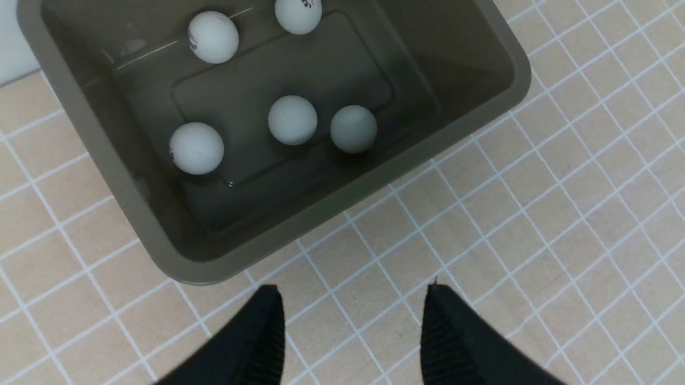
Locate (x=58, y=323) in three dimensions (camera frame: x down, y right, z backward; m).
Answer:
(0.091, -0.209, -0.354)

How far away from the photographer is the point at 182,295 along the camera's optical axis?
0.37 meters

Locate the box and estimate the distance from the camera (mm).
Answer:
(321, 198), 323 mm

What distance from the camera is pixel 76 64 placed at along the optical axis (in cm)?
31.7

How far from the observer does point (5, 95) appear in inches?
14.81

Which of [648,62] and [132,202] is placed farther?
[648,62]

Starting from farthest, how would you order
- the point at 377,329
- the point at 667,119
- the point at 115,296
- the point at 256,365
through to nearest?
the point at 667,119
the point at 377,329
the point at 115,296
the point at 256,365

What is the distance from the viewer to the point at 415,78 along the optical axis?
17.91 inches

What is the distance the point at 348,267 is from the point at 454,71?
19.3cm

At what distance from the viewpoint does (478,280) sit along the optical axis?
1.398 feet

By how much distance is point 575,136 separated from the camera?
47.5 cm

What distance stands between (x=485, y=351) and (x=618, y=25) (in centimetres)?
54.7

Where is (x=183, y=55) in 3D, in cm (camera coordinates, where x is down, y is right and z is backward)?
(-12.2, -13.6, -41.1)

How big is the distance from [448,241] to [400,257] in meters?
0.05

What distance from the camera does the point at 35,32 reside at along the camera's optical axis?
0.996 feet

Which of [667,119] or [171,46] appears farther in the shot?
[667,119]

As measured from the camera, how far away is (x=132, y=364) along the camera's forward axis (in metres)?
0.36

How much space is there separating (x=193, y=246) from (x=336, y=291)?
12.6cm
